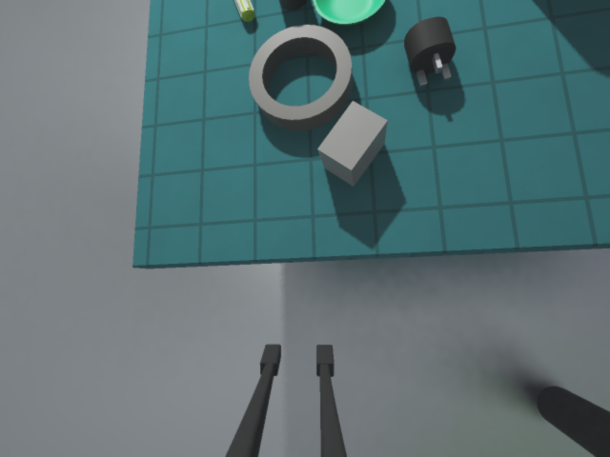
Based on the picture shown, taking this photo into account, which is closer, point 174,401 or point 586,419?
point 586,419

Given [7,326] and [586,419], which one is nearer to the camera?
[586,419]

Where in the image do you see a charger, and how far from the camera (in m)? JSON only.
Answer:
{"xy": [430, 48], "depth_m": 0.291}

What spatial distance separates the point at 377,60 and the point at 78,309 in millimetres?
1195

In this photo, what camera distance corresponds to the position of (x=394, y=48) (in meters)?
0.34

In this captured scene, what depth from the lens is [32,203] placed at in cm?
119.5

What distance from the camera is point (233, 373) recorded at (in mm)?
955

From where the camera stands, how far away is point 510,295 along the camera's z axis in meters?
0.86

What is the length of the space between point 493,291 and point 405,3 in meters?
0.77

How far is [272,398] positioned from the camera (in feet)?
3.03

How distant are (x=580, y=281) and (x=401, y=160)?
825 mm

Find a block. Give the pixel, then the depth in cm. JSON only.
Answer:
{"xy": [353, 143], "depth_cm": 28.0}

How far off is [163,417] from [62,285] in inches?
22.18

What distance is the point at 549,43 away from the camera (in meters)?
0.31

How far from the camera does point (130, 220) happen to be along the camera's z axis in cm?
110.8

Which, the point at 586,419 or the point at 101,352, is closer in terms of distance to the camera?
the point at 586,419

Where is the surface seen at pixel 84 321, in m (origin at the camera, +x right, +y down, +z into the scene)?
(-0.721, 0.304, 1.073)

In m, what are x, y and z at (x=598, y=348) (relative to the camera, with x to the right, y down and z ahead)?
(0.718, 0.295, 0.804)

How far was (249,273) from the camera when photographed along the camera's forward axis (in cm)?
99.9
